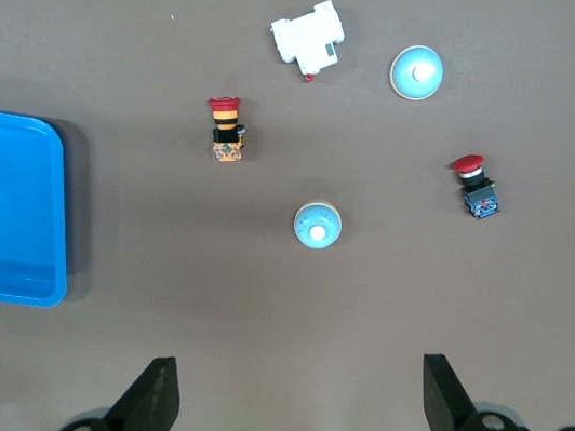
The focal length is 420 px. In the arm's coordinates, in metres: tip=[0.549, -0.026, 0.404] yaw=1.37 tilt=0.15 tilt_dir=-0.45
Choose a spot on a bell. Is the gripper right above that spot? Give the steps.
Bell: pixel (417, 75)
Going straight down, the gripper lands at: (328, 176)
Offset right in the image ≈ 0.106 m
Offset up in the image ≈ 0.127 m
Image right, in the arm's axes = (cos(yaw), sin(yaw)) = (cos(1.37), sin(1.37)) = (0.199, 0.980)
Image up, in the arm's axes = (-sin(yaw), cos(yaw)) = (-0.980, 0.199)
Move = offset right · image right + offset up · image up = 0.106 · (0.199, 0.980) + 0.127 · (-0.980, 0.199) = (-0.103, 0.129) m
New position = tip + move = (0.549, -0.026) + (-0.103, 0.129) = (0.446, 0.103) m
Distance to move = √((-0.103)² + 0.129²) = 0.165 m
Lined up (within 0.02 m)? 0.165 ≥ 0.02, so no
